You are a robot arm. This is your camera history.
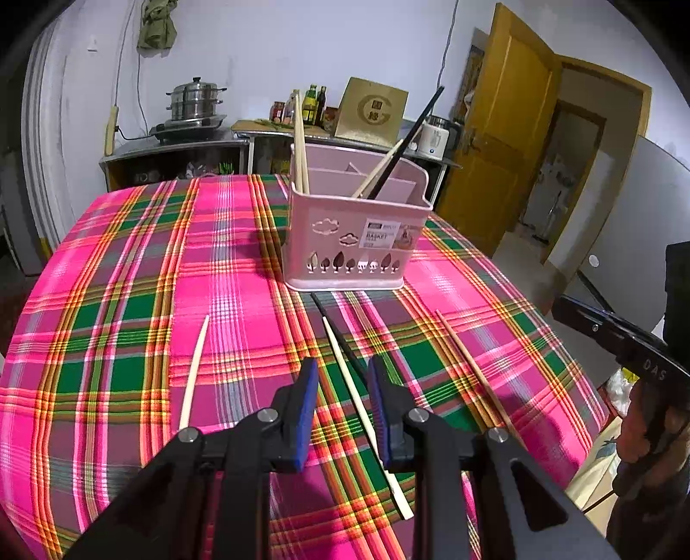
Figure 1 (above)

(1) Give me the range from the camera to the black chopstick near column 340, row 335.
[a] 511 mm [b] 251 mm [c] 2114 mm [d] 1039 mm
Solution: b
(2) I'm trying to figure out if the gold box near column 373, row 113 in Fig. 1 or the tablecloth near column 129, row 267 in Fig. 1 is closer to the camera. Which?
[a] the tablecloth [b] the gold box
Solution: a
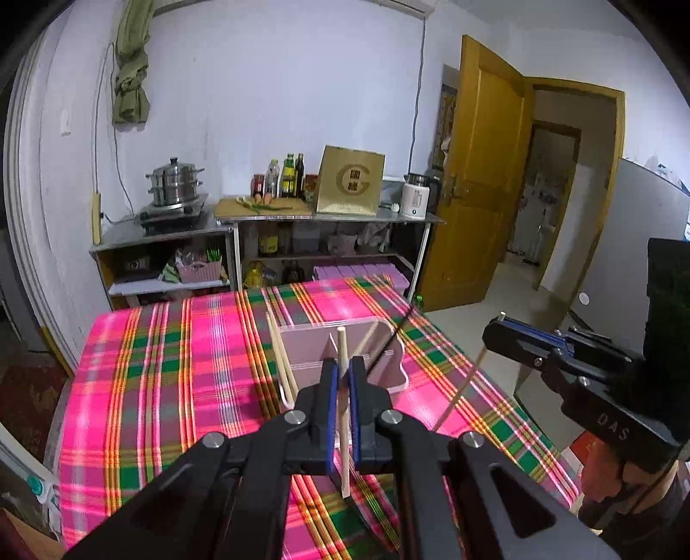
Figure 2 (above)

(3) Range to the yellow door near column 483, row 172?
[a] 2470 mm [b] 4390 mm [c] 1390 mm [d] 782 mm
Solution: c
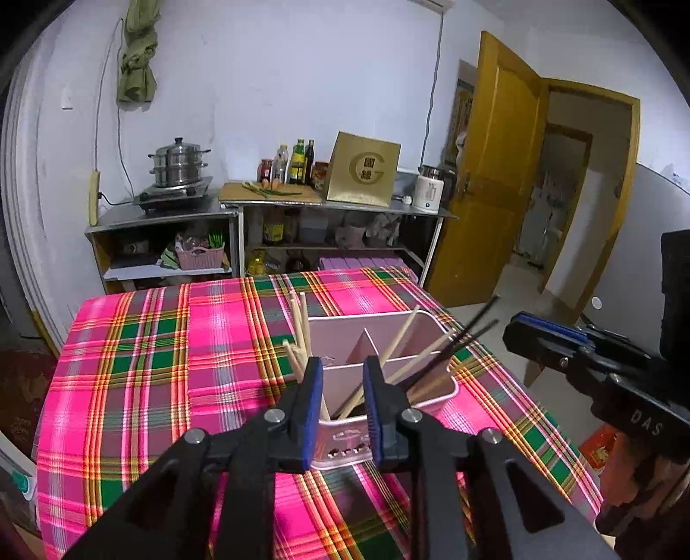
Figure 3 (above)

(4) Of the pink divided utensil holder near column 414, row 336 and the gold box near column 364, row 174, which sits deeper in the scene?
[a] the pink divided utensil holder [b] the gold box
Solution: b
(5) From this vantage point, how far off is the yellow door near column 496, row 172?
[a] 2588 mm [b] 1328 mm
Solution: b
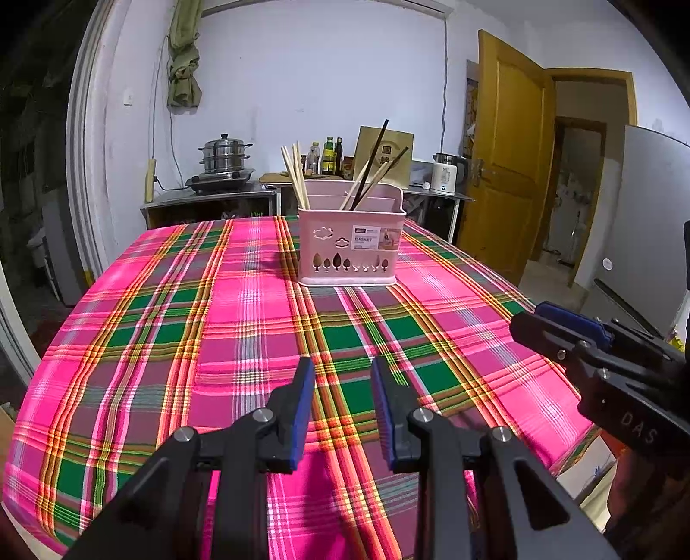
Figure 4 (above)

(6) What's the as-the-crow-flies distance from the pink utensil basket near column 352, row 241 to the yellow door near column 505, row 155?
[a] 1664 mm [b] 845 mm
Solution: a
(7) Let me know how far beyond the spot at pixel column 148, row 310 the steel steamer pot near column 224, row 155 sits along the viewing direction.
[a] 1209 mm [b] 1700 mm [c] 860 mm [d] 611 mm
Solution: c
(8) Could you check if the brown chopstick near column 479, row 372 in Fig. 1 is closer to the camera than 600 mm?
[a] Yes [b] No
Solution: a
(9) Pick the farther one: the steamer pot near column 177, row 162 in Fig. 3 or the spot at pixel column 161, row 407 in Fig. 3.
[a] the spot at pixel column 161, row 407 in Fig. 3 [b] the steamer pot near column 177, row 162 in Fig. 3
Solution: b
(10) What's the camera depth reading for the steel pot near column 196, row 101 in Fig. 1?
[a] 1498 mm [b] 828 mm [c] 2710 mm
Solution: b
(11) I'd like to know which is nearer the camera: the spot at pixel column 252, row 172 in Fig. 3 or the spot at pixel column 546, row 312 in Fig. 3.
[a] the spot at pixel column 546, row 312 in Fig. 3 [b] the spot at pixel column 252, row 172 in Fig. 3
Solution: b
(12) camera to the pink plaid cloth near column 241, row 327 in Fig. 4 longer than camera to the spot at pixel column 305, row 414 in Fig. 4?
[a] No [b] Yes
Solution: b
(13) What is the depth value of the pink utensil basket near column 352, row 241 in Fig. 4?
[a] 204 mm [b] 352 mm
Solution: b
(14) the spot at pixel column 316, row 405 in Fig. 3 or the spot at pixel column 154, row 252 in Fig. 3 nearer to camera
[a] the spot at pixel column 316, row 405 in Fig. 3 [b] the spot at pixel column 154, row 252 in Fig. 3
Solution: a
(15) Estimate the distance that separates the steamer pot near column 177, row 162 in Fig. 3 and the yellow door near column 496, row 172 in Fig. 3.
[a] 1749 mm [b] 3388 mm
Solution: a
